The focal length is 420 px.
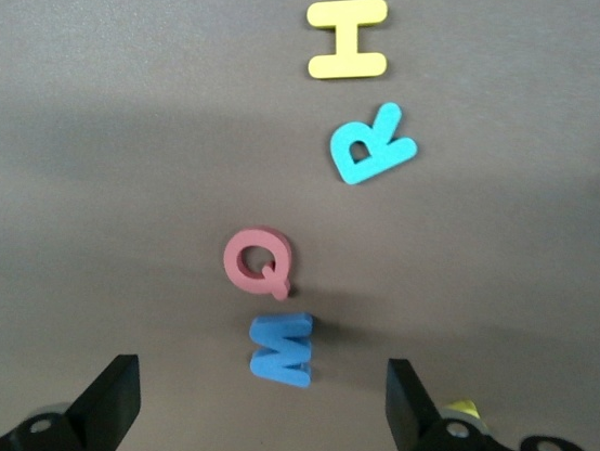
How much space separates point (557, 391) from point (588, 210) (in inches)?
3.58

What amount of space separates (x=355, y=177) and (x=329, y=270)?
48 mm

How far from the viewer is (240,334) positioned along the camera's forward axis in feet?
0.72

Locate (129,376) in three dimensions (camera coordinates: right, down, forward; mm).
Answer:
(-58, 51, 141)

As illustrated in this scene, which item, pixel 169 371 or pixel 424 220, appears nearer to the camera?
pixel 424 220

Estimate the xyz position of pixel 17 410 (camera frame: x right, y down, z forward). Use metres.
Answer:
(-0.170, 0.111, 0.248)

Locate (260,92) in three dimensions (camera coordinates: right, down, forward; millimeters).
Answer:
(-18, -59, 185)

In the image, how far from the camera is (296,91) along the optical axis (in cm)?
18.4

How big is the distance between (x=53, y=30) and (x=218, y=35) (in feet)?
0.26

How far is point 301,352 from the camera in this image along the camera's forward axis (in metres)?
0.21

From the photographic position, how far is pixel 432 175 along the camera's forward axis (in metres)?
0.19

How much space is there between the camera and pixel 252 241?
19.6 cm

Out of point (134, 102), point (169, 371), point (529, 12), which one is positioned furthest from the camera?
point (169, 371)

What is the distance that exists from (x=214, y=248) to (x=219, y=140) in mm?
53

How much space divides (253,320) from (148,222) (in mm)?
72

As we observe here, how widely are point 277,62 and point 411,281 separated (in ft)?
0.39

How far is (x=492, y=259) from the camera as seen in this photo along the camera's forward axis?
19.4cm

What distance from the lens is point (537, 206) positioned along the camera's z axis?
18.5 centimetres

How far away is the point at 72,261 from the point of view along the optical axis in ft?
0.71

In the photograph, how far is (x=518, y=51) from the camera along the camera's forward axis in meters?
0.17

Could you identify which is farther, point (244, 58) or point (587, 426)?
point (587, 426)

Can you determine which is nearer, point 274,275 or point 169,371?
point 274,275

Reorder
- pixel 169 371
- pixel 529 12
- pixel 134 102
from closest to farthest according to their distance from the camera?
pixel 529 12, pixel 134 102, pixel 169 371
